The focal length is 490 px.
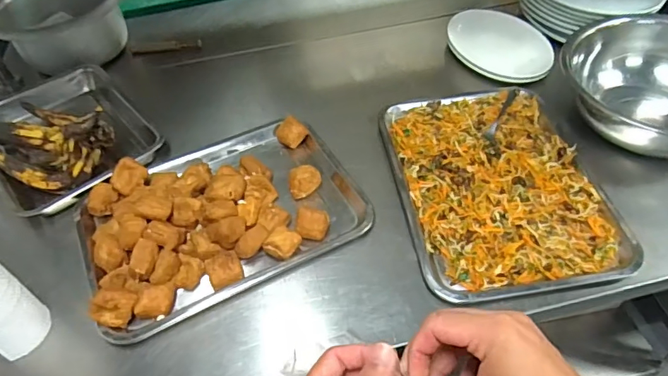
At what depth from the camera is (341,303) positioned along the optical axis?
0.679m

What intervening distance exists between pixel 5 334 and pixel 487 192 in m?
0.704

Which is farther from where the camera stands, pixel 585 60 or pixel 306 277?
pixel 585 60

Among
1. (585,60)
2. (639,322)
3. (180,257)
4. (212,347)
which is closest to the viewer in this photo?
(212,347)

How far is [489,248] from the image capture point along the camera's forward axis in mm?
690

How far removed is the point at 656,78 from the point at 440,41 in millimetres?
435

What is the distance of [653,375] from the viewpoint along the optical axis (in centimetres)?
128.1

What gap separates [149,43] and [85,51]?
0.161 metres

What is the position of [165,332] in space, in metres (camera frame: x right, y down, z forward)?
(-0.231, 0.198, 0.663)

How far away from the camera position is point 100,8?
3.591ft

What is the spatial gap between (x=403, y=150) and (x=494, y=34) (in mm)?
406

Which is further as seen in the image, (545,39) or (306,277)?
(545,39)

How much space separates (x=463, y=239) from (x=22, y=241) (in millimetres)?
869

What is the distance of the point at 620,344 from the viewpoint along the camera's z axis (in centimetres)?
141.6

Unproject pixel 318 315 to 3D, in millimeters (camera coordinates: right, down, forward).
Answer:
(-21, 176, 673)

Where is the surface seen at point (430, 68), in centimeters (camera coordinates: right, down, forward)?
(21.8, -26.9, 109.1)

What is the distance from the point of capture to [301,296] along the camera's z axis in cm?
69.4

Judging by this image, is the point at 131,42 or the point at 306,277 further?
the point at 131,42

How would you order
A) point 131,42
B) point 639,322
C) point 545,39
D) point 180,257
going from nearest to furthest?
point 180,257 → point 545,39 → point 131,42 → point 639,322

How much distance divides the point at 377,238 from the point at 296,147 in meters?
0.252

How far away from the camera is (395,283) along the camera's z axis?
2.264 feet

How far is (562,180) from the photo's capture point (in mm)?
781

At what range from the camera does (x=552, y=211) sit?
2.429 feet
